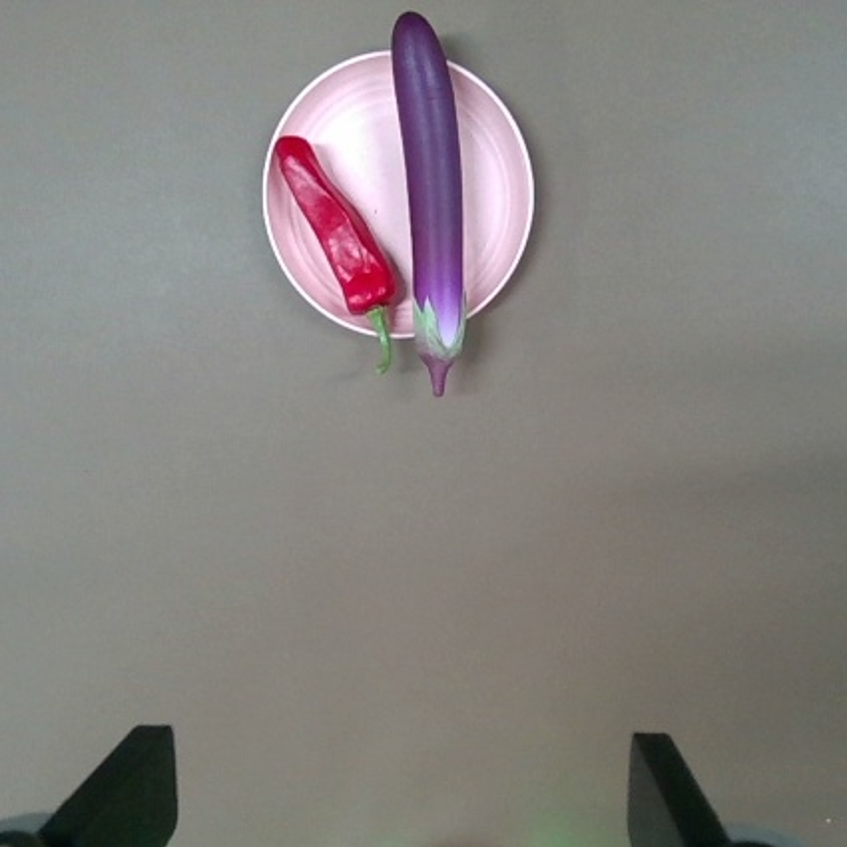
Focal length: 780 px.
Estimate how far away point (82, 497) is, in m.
0.661
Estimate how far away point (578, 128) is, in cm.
56.4
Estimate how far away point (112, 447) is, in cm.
64.8
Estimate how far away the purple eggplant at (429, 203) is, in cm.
55.1
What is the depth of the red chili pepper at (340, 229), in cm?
53.6
